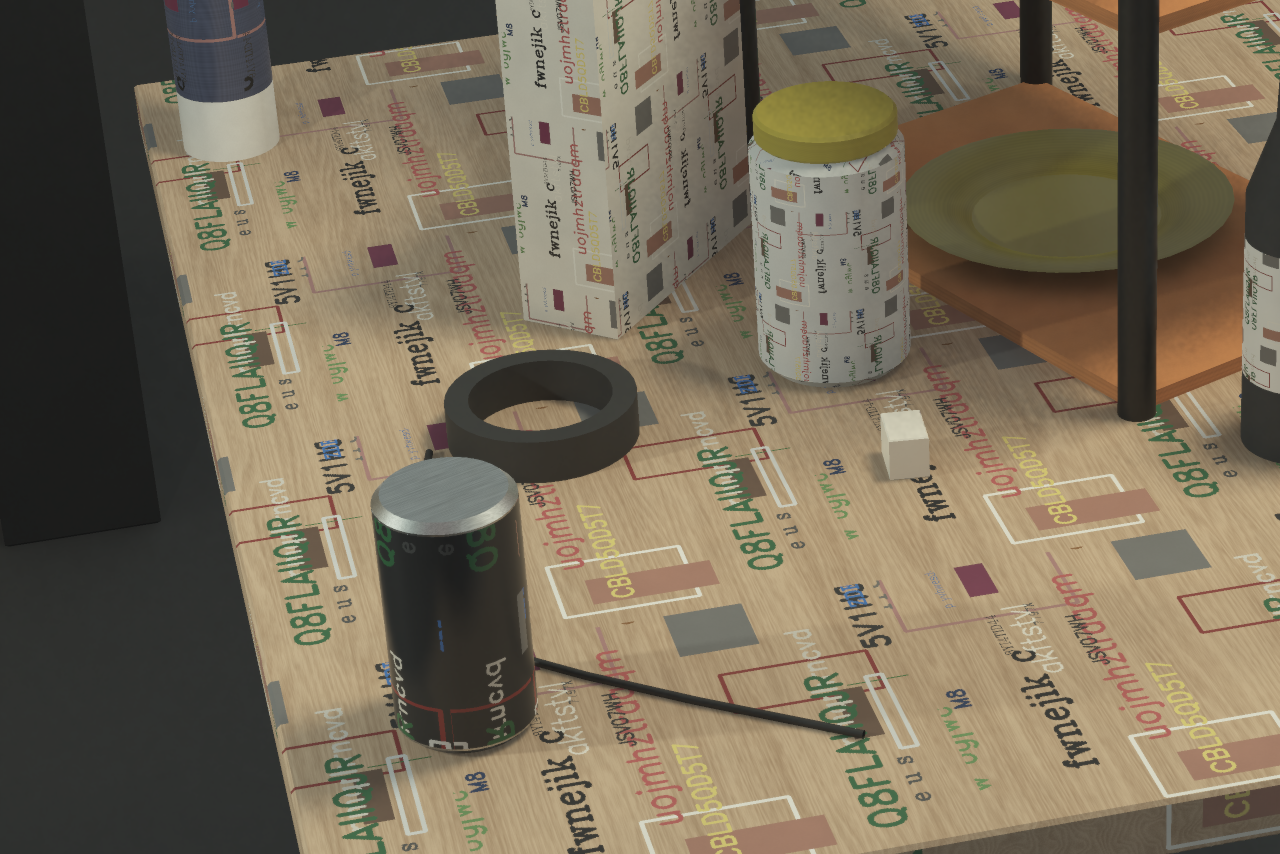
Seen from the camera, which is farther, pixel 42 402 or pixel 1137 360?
pixel 42 402

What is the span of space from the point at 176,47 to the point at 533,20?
36.7 cm

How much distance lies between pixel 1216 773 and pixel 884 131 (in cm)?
42.8

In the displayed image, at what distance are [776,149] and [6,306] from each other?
1748 millimetres

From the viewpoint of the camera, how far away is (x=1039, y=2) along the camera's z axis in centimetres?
217.8

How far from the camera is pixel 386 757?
1618mm

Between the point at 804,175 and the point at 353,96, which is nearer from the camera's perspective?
the point at 804,175

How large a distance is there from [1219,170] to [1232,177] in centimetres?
2.8

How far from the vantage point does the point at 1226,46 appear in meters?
2.258

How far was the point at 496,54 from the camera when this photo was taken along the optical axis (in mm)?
2322

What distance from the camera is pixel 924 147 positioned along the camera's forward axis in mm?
2134

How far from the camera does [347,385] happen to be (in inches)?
76.15

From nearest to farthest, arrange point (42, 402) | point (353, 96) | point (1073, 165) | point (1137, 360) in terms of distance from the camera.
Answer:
point (1137, 360)
point (1073, 165)
point (353, 96)
point (42, 402)

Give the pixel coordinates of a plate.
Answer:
[1056,200]

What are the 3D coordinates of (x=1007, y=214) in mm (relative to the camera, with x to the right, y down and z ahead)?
(210, -122, 2038)

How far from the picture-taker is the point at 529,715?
1.624m

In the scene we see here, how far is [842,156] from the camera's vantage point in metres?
1.829

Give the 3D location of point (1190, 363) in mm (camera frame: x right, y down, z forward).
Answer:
(290, -33, 1877)
